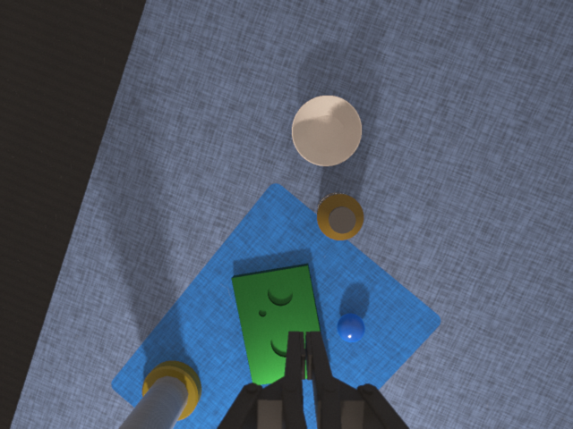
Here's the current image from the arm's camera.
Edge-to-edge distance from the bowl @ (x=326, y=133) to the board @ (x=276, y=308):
14cm
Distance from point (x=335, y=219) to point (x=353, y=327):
18cm
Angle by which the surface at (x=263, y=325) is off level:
0 deg
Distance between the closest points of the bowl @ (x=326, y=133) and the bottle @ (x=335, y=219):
4cm
